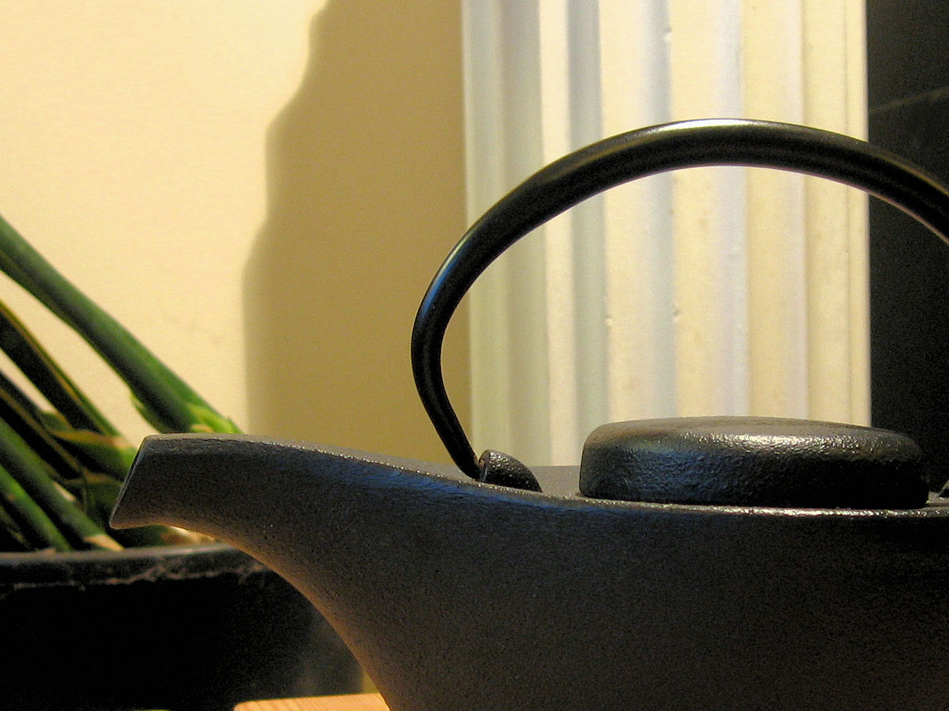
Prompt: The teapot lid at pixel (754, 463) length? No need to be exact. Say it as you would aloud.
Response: seven centimetres

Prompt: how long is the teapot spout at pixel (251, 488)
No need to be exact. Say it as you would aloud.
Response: seven centimetres

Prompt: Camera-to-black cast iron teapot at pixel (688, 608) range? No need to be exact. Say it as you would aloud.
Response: thirty-one centimetres

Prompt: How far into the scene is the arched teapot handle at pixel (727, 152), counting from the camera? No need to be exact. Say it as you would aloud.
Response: thirty-six centimetres

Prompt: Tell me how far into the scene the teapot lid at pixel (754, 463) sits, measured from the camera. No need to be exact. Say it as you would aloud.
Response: thirty-three centimetres

